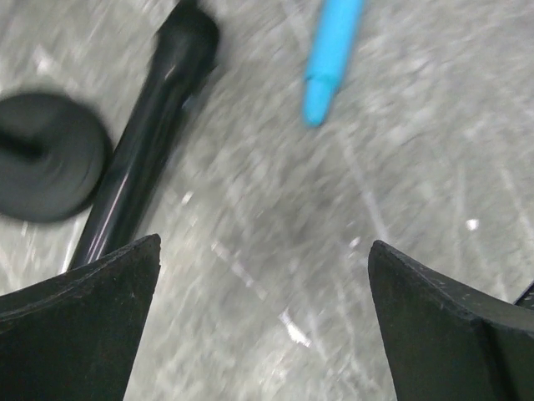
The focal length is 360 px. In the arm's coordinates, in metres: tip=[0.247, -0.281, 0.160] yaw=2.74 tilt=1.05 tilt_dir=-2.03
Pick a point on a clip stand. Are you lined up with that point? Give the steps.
Clip stand: pixel (36, 145)
Going straight down, the gripper lands at: (253, 252)
Gap right in the picture: about -0.162 m
Gap up in the picture: about 0.076 m
Picture right, in the arm's axes = (cos(yaw), sin(yaw)) = (cos(2.74), sin(2.74)) = (-0.920, 0.391)
Picture up, in the arm's axes = (-sin(yaw), cos(yaw)) = (-0.391, -0.920)
Move = gap right * picture right + gap up * picture up = -0.162 * (-0.920, 0.391) + 0.076 * (-0.391, -0.920) = (0.119, -0.133) m
New position = tip + move = (0.247, -0.281) + (0.119, -0.133) = (0.366, -0.414) m
Distance to move = sqrt(0.119^2 + (-0.133)^2) = 0.178 m
Lined up (within 0.02 m)? 0.178 >= 0.02, so no
